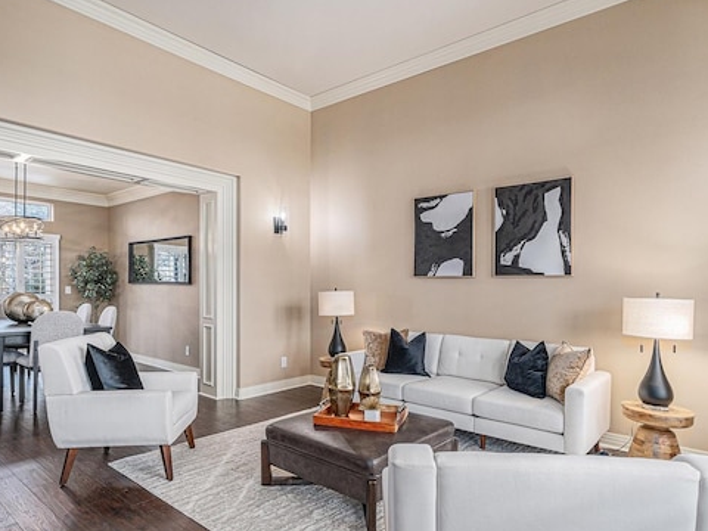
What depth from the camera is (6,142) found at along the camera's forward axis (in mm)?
3740

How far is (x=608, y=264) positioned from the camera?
378cm

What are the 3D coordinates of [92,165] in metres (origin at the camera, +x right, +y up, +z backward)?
(-2.38, 0.90, -4.27)

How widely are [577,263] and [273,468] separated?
2964 mm

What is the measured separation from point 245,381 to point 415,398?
90.8 inches

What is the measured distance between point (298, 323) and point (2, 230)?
4036mm

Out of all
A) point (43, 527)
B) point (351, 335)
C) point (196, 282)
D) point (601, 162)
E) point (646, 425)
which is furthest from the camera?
point (196, 282)

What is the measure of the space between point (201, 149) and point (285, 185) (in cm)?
119

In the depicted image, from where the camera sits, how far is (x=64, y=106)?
3.97 metres

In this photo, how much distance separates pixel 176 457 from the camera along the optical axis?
3494 mm

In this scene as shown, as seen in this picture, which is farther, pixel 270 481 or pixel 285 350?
pixel 285 350

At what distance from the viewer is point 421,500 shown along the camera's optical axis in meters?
1.20

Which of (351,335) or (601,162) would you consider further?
(351,335)

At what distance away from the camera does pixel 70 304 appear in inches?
337

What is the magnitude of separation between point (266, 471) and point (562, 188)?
130 inches

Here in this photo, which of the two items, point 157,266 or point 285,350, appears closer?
point 285,350

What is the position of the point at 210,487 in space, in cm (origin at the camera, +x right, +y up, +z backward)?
(-93, -144, -298)

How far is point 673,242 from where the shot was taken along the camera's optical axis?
11.4 ft

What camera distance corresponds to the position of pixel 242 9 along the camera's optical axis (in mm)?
4216

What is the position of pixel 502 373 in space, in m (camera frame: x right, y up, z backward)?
(1.30, -0.95, -4.01)

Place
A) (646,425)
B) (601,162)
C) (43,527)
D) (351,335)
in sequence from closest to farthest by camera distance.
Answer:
(43,527)
(646,425)
(601,162)
(351,335)

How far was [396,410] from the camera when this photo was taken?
3021mm

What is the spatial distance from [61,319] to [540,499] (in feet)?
16.9
